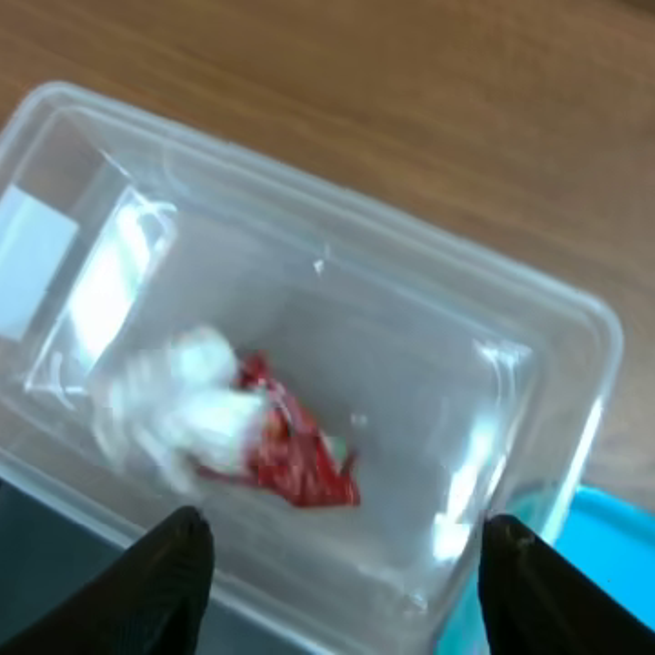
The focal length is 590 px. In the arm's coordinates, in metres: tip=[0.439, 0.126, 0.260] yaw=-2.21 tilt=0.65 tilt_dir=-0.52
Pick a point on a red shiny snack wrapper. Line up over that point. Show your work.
Red shiny snack wrapper: at (293, 446)
Spot straight below the gripper: (385, 468)
Error right in the picture ≈ -0.050 m
Error up in the picture ≈ 0.012 m
Picture right, in the arm's axes = (cos(yaw), sin(yaw)) = (cos(-2.21), sin(-2.21)) = (-0.597, -0.803)
Picture up, in the arm's axes = (-sin(yaw), cos(yaw)) = (0.803, -0.597)
Move = error right × picture right + error up × picture up = -0.050 × (-0.597, -0.803) + 0.012 × (0.803, -0.597) = (0.039, 0.033) m
Goal = tip + move = (0.439, 0.126) + (0.039, 0.033) = (0.478, 0.159) m
Length of the move = √(0.039² + 0.033²) = 0.051 m
Lined up before the move (within 0.02 m)? 0.051 ≥ 0.02, so no
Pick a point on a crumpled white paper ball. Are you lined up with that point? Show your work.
Crumpled white paper ball: at (173, 404)
Spot straight below the gripper: (385, 468)
Error right in the picture ≈ -0.110 m
Error up in the picture ≈ 0.034 m
Picture right, in the arm's axes = (cos(yaw), sin(yaw)) = (cos(-2.21), sin(-2.21)) = (-0.597, -0.803)
Picture up, in the arm's axes = (-sin(yaw), cos(yaw)) = (0.803, -0.597)
Move = error right × picture right + error up × picture up = -0.110 × (-0.597, -0.803) + 0.034 × (0.803, -0.597) = (0.093, 0.068) m
Goal = tip + move = (0.439, 0.126) + (0.093, 0.068) = (0.532, 0.194) m
Length of the move = √(0.093² + 0.068²) = 0.115 m
Lined up (within 0.02 m)? 0.115 ≥ 0.02, so no
